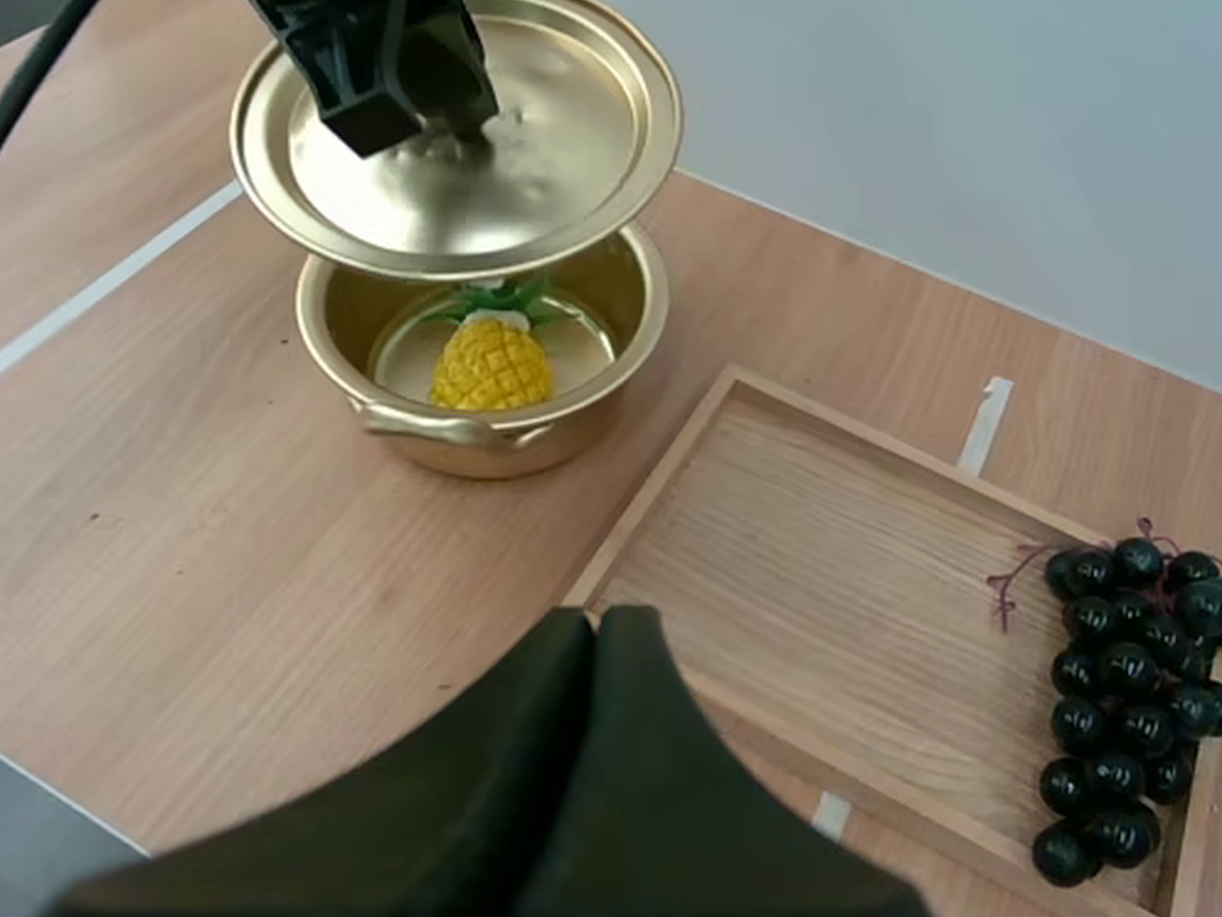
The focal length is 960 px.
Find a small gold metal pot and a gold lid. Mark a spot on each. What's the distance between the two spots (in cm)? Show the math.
Small gold metal pot: at (370, 331), depth ~ 47.8 cm
Gold lid: at (585, 134), depth ~ 38.9 cm
Gap in the image plane ~ 14.0 cm
Depth gap = 47.8 - 38.9 = 8.9 cm
Total distance = sqrt(gap in the image plane**2 + depth gap**2) = sqrt(14.0**2 + 8.9**2) = 16.6 cm
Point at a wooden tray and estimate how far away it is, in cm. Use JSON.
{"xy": [814, 558], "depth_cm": 43.9}
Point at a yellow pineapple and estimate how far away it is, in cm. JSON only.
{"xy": [491, 368], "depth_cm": 43.1}
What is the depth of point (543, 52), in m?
0.405
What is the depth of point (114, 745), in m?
0.364
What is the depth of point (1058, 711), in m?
0.366
